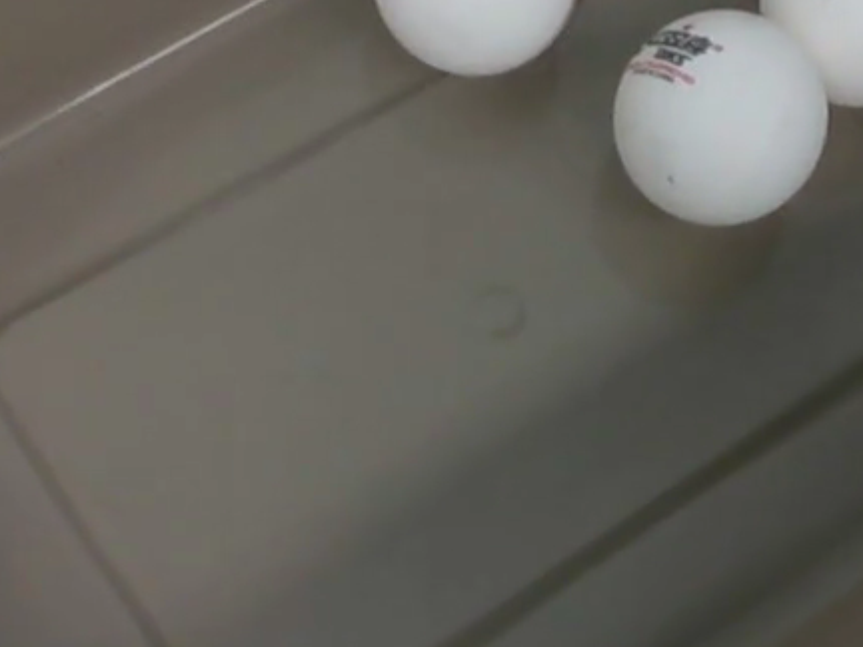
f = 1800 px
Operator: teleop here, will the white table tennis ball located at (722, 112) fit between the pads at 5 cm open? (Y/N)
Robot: Y.
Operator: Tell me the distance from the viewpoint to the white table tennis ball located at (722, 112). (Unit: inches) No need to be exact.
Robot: About 13 in.
